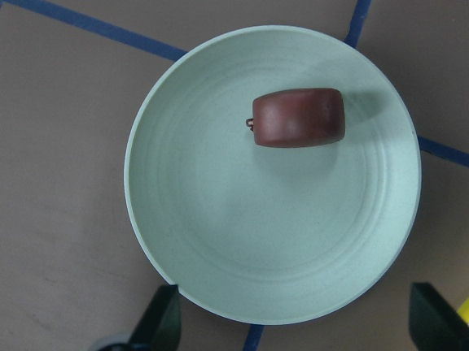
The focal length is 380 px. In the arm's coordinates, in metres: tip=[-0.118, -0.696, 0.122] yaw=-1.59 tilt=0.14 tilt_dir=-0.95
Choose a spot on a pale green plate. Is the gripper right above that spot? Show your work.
Pale green plate: pixel (269, 235)
Spot straight below the gripper: (263, 233)
Error right in the image ≈ 0.005 m
Error up in the image ≈ -0.001 m
Image right, in the arm's axes = (cos(yaw), sin(yaw)) = (cos(-1.59), sin(-1.59)) = (-0.019, -1.000)
Image up, in the arm's axes = (-sin(yaw), cos(yaw)) = (1.000, -0.019)
Move = error right × image right + error up × image up = 0.005 × (-0.019, -1.000) + (-0.001) × (1.000, -0.019) = (-0.001, -0.005) m
New position = tip + move = (-0.118, -0.696) + (-0.001, -0.005) = (-0.119, -0.701) m
Distance to move = √((-0.001)² + (-0.005)²) = 0.005 m
Lined up (within 0.02 m)? 0.005 < 0.02, so yes
